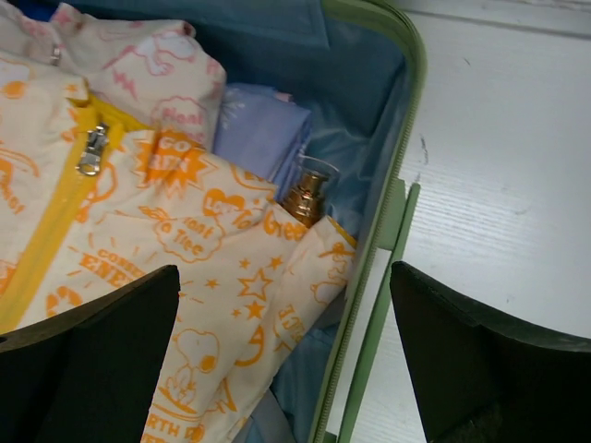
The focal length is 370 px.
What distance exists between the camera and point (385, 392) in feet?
1.02

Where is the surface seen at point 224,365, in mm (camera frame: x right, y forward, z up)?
(-48, 241, -94)

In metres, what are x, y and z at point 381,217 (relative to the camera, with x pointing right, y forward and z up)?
(0.046, 0.199, 0.004)

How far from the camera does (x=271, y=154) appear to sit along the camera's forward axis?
273 mm

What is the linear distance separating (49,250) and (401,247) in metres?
0.22

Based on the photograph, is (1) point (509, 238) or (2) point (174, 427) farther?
(1) point (509, 238)

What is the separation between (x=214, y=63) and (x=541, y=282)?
0.31m

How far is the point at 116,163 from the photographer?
225mm

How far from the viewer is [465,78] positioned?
32.2 centimetres

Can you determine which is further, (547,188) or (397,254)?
(547,188)

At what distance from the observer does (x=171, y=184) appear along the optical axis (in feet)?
0.74

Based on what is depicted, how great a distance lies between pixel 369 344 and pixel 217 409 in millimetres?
111

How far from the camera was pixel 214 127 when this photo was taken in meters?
0.27

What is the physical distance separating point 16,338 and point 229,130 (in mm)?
229

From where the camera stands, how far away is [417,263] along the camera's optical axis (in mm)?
315

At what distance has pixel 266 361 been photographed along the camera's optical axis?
0.25 m

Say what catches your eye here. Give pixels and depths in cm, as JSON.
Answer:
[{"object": "lilac folded cloth", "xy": [263, 134], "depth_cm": 27.8}, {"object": "copper-capped bottle", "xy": [305, 198], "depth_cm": 24.8}]

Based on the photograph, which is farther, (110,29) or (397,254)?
(110,29)
